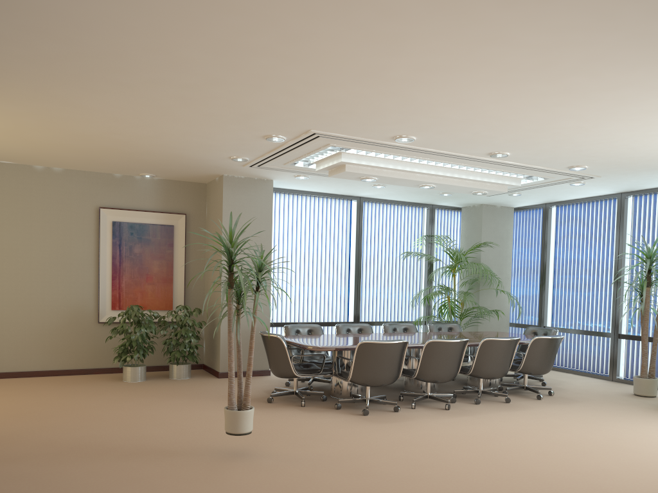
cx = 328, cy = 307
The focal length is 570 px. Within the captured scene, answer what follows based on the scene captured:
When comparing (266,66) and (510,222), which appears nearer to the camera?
(266,66)

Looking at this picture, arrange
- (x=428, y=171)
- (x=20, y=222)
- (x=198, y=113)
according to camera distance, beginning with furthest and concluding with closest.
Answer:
(x=20, y=222) → (x=428, y=171) → (x=198, y=113)

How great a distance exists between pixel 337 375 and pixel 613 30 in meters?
4.49

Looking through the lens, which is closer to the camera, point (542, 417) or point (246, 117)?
point (246, 117)

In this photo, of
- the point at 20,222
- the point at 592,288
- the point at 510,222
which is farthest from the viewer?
the point at 510,222

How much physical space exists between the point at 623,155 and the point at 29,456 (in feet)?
22.4

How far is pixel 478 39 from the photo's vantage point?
11.7ft

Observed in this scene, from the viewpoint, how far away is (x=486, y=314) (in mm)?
10238

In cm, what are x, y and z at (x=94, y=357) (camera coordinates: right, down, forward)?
(-355, 77, 858)

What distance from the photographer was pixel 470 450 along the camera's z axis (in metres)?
5.13

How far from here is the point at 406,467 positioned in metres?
4.61

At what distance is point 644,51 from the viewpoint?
3677 mm

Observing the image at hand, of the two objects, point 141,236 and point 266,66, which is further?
point 141,236

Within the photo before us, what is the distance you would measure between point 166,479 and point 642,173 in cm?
702

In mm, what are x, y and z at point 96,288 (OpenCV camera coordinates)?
(-3501, -274, 8540)

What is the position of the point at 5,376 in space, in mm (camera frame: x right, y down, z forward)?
(-4588, 990, 8035)

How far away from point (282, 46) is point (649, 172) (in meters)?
5.83

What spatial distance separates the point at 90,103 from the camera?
509cm

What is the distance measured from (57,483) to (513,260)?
9.47 m

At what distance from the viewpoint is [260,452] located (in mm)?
4887

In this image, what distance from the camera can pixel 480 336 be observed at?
8381mm

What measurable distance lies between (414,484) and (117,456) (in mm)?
2428

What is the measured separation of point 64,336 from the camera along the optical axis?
27.5 ft
